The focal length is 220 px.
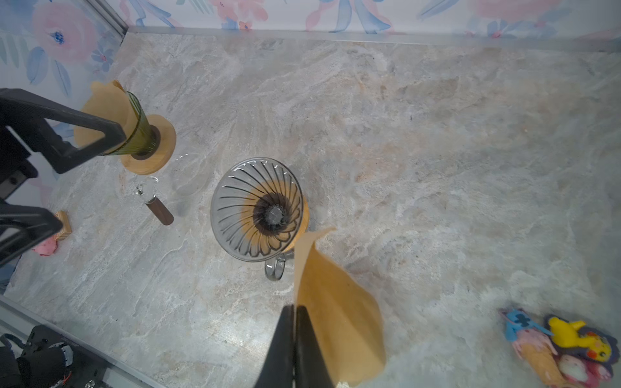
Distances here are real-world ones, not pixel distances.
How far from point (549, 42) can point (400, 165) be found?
347 mm

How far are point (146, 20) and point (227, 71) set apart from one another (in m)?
0.347

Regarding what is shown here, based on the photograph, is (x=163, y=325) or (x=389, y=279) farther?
(x=163, y=325)

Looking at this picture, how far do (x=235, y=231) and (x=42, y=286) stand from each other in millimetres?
557

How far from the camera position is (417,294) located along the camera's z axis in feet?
1.114

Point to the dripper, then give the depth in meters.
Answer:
(259, 208), 0.310 meters

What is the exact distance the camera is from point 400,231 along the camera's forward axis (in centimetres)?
36.7

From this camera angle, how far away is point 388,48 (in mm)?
454

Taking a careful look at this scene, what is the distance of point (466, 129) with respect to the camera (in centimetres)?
38.4

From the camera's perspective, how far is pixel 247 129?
47.6cm

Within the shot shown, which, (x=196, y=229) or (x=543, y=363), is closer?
(x=543, y=363)

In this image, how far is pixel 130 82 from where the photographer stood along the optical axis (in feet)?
1.927

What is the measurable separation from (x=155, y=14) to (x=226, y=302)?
0.735 metres

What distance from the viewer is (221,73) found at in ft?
1.742

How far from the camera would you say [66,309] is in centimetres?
45.8

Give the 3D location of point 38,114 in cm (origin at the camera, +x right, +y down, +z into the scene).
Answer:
(-19.9, -5.8, 16.9)

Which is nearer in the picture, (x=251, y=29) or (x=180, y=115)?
(x=180, y=115)

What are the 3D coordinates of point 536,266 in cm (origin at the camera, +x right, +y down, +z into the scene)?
(35.5, 9.9, 31.8)
